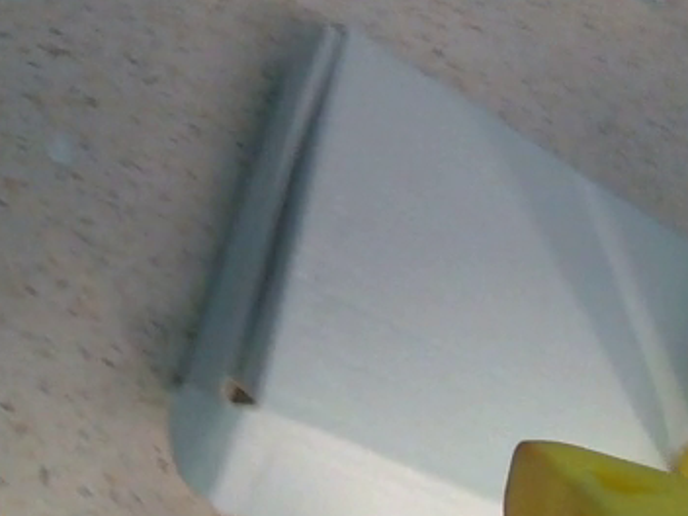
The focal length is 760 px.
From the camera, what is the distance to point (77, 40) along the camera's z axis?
0.755 feet

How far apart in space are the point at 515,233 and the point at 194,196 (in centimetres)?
11.1

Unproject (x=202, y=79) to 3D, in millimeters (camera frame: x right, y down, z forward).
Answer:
(-48, -61, 254)

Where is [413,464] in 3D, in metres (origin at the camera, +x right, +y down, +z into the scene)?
(0.019, 0.058, 0.226)

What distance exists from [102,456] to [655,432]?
0.654 feet

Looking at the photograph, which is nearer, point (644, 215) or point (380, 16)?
point (380, 16)

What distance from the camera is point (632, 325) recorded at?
0.304 m

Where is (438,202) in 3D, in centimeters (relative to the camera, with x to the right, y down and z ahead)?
(3.0, -1.9, 25.5)

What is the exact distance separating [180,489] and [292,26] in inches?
6.54

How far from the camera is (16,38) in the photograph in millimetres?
219

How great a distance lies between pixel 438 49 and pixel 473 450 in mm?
164

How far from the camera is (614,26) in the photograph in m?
0.389

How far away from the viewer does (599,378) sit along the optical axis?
285mm

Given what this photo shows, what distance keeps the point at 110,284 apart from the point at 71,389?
0.108ft

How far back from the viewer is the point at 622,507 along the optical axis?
3.04 inches

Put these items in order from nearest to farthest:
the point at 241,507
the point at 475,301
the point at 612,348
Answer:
the point at 241,507, the point at 475,301, the point at 612,348

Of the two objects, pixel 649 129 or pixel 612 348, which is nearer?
pixel 612 348

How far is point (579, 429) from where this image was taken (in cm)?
27.3

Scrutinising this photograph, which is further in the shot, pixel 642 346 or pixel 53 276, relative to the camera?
pixel 642 346

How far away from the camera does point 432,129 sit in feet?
0.865

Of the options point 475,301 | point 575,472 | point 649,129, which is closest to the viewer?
point 575,472

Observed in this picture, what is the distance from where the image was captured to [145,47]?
9.59 inches

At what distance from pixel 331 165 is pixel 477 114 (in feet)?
0.239
